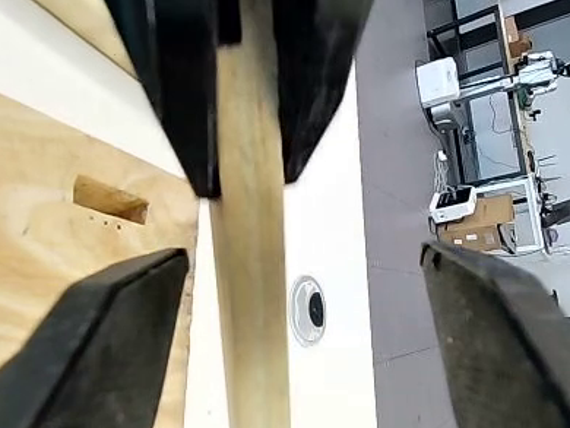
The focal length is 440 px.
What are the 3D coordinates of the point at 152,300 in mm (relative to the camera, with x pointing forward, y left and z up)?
(81, 23, -15)

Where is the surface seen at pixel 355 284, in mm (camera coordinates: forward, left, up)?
(436, -71, -70)

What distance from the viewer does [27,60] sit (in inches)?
8.29

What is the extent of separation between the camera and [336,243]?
1.378 ft

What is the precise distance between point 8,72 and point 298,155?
183mm

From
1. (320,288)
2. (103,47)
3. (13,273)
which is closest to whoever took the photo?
(13,273)

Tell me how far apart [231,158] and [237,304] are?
1.16 inches

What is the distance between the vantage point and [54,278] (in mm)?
168

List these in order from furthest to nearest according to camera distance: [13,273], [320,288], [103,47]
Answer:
1. [320,288]
2. [103,47]
3. [13,273]

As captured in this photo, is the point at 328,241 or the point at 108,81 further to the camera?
the point at 328,241

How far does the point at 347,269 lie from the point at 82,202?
0.280m

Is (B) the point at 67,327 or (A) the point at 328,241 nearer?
(B) the point at 67,327

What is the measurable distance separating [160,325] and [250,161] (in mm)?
36

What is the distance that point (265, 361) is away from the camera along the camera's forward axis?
8.9cm

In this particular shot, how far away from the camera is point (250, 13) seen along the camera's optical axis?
0.226ft

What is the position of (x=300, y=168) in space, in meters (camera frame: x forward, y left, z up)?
(0.079, -0.003, 0.008)

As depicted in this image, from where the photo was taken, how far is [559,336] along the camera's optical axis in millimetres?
57

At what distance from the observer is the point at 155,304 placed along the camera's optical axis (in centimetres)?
8.2

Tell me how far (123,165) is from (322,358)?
0.237m

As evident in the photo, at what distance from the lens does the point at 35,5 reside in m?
0.219

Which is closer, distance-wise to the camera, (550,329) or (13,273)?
(550,329)

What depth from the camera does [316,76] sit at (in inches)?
2.60
